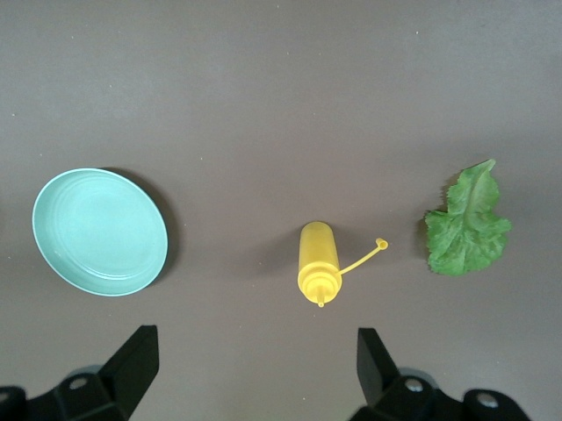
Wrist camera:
After the wrist spins the camera 180 degrees about its viewing axis, where does the ruffled green lettuce leaf at 468,224 appear, left or right?
[a] left [b] right
[a] left
If a box is put right beside the ruffled green lettuce leaf at 468,224 on its right-hand side in the picture, is it horizontally closer to the yellow squeeze bottle at 318,260 than the ruffled green lettuce leaf at 468,224 is?
[a] yes [b] no
[b] no
